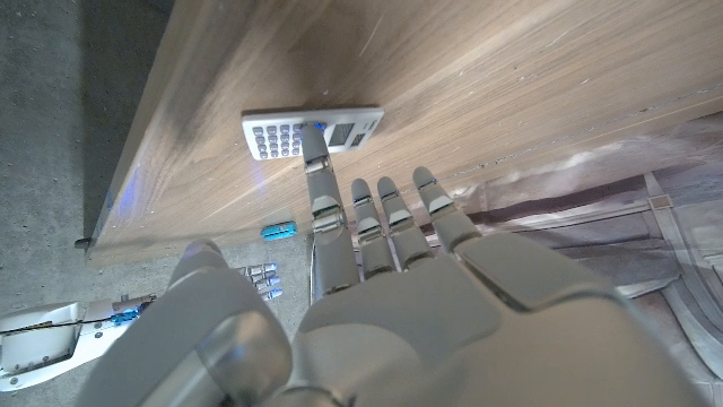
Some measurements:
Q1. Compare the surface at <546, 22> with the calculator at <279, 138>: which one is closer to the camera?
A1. Should be the surface at <546, 22>.

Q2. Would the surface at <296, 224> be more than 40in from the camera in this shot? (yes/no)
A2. no

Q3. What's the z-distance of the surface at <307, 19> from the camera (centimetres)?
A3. It's 9.5cm away.

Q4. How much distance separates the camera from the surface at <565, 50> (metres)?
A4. Close to 0.152m.

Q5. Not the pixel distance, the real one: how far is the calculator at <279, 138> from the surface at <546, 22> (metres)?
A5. It comes to 0.154m.

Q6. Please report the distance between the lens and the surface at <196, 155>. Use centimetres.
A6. 18.2cm or so.

